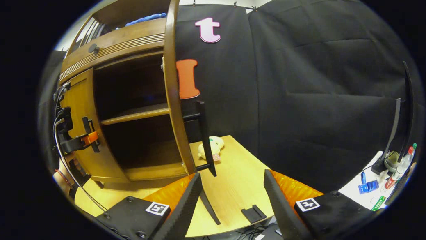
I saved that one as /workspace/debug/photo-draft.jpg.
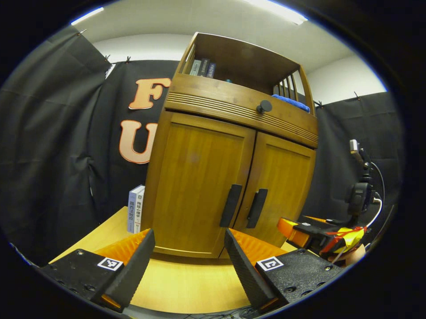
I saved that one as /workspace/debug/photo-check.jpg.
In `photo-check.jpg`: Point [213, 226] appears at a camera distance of 0.269 metres.
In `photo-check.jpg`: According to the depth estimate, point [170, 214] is 0.252 metres from the camera.
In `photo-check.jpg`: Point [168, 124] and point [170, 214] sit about 0.196 metres from each other.
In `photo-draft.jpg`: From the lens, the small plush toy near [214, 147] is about 0.812 metres away.
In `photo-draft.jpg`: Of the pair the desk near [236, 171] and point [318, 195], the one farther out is the desk near [236, 171].
